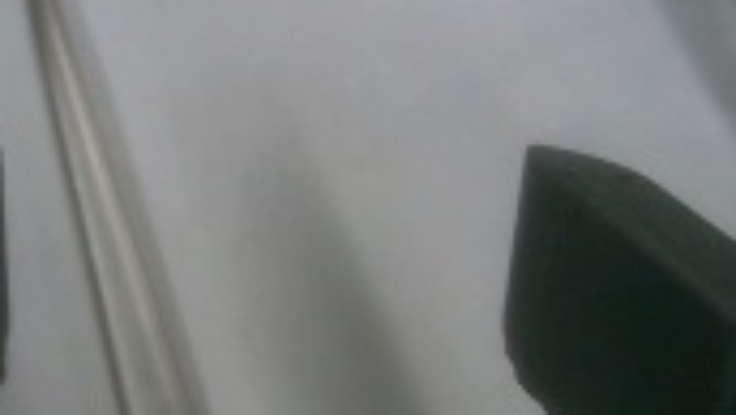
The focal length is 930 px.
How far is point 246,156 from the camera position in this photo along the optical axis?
0.155m

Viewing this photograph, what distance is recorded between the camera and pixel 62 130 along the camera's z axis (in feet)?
0.495

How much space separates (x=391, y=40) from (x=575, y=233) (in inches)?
3.09

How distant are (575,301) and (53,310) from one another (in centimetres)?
9.0

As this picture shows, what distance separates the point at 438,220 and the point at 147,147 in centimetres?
5.0

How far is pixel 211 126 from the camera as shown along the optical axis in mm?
155

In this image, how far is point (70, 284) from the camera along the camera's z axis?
5.84 inches

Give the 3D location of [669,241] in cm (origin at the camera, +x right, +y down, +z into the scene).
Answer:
(2.4, 0.3, 8.4)

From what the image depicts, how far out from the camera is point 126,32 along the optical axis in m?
0.155

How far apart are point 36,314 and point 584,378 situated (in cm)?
9.2

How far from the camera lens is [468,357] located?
157 millimetres

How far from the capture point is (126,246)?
0.150 meters

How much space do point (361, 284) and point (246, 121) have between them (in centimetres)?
3.3

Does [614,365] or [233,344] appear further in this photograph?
[233,344]

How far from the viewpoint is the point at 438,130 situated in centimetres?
16.0

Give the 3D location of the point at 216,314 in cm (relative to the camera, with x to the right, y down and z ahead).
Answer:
(-2.5, 1.7, 15.1)

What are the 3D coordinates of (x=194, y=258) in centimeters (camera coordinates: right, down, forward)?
(-2.9, 0.8, 15.2)

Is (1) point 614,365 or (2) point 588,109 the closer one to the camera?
(1) point 614,365

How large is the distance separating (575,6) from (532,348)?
0.086 meters

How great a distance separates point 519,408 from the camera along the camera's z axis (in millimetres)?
157
